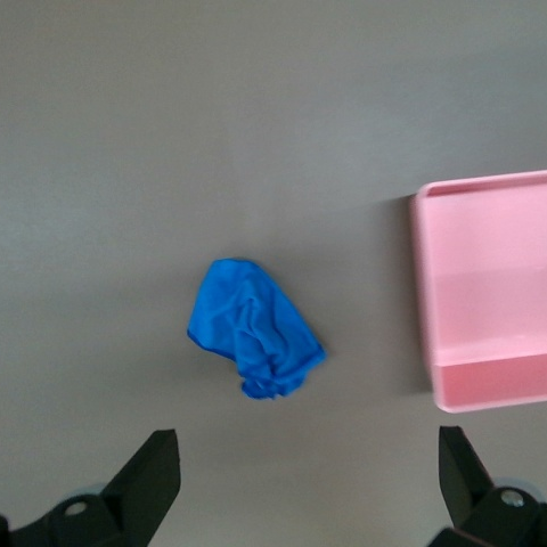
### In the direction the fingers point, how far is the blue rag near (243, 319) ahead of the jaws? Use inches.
13.6 inches

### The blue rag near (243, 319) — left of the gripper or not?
yep

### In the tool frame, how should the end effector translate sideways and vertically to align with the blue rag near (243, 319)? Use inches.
left: 3.8 inches / down: 1.2 inches

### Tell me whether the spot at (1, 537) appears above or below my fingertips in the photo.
below

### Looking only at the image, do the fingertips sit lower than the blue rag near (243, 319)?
yep

